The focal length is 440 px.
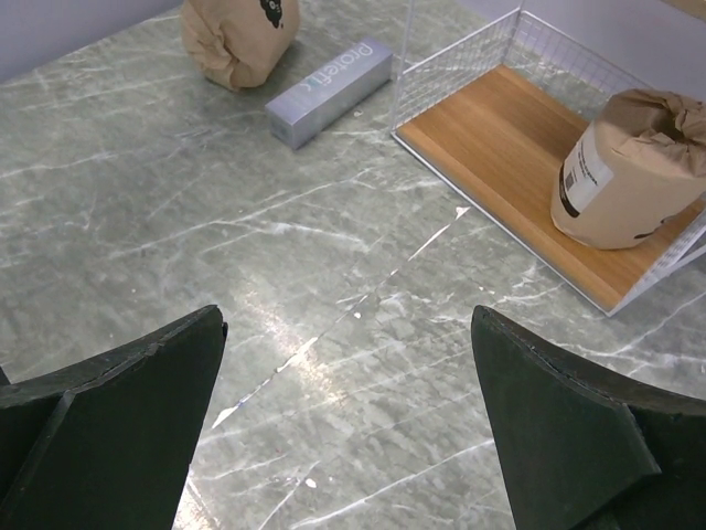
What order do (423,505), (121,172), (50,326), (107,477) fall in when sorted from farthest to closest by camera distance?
1. (121,172)
2. (50,326)
3. (423,505)
4. (107,477)

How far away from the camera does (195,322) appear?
0.13 meters

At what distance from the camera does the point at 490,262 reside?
42.9cm

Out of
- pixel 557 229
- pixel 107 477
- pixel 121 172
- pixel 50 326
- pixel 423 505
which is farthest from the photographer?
pixel 121 172

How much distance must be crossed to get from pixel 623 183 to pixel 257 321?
33.1 cm

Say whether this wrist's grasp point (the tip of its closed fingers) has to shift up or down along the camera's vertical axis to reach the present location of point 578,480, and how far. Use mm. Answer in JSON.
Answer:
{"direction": "down", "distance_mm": 19}

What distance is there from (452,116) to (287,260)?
0.853 feet

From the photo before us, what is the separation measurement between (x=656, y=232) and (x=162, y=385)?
1.600 feet

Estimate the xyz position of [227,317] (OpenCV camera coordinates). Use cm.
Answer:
(-12.0, 4.9, 39.1)

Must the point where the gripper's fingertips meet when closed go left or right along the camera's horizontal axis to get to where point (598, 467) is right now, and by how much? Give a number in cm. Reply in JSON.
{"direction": "right", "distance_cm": 4.3}

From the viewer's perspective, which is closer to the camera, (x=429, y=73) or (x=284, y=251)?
(x=284, y=251)

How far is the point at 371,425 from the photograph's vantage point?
1.154ft

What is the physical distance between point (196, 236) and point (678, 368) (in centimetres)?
46.6

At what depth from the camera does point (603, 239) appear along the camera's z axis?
41.1 cm

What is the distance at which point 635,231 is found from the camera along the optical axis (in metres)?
0.39

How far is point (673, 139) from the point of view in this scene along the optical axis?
351 mm

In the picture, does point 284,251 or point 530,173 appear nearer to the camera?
point 284,251

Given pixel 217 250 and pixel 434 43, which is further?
pixel 434 43

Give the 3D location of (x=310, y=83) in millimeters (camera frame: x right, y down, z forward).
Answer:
(-57, -201, 486)

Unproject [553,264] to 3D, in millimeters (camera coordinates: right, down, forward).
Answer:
(188, 2, 424)

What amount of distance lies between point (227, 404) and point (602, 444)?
13.21 inches

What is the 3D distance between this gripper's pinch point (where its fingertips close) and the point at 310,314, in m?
0.25

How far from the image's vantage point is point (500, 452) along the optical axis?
120 mm

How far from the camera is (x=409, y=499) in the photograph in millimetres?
327

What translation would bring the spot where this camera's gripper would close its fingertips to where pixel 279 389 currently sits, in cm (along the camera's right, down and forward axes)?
(-6.3, 8.7, 21.3)

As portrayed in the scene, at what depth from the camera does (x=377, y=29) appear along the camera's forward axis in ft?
1.97

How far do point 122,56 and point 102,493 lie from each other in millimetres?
619
